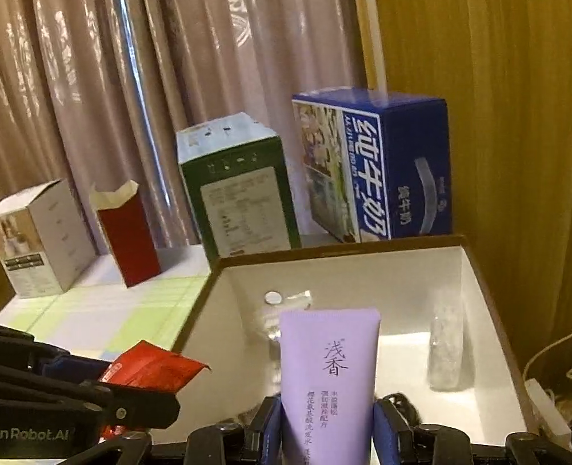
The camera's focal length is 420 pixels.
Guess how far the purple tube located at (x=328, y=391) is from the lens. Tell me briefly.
About 129 mm from the camera.

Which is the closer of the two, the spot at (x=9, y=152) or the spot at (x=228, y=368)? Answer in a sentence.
That would be the spot at (x=228, y=368).

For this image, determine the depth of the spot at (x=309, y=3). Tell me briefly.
Depth: 1259 mm.

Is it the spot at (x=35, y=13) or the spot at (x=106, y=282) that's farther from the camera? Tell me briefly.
Farther: the spot at (x=35, y=13)

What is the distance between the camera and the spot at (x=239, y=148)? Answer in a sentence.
I'd say 508 mm.

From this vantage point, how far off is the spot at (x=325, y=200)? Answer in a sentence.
I'd estimate 667 mm.

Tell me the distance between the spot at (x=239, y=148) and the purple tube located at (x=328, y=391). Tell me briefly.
Looks like 414 mm.

